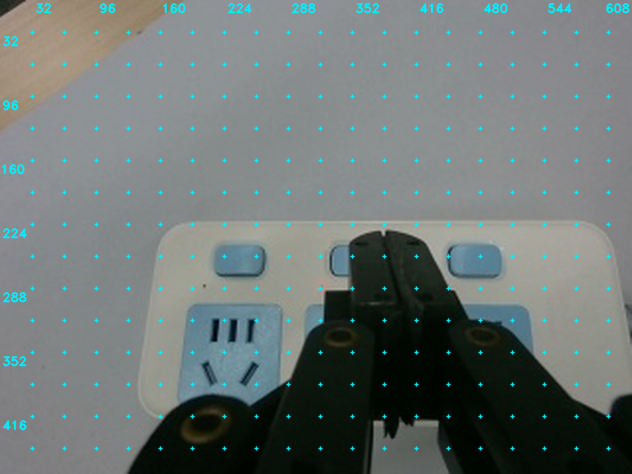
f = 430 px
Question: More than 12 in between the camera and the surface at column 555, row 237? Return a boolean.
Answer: false

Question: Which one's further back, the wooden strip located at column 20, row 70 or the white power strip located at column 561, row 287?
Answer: The wooden strip, I'd say.

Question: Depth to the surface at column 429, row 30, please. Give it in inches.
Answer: Maybe 8.8 in.

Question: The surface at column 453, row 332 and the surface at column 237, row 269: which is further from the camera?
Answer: The farther one is the surface at column 237, row 269.

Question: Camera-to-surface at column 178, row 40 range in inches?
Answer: The camera is 9.3 in from the surface at column 178, row 40.

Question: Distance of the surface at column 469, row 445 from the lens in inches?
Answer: It's about 2.5 in away.

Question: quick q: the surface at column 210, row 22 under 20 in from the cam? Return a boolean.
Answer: true

